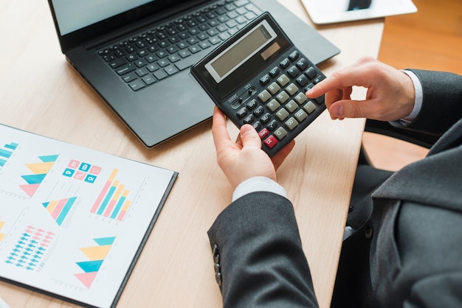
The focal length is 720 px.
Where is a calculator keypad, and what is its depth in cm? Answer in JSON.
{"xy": [283, 101], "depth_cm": 103.0}
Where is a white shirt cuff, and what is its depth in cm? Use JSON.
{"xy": [417, 98], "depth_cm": 106.0}
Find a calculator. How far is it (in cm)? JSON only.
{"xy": [262, 82], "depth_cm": 103.3}
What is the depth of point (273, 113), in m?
1.022
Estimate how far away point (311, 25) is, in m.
1.218
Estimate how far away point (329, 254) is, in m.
0.948
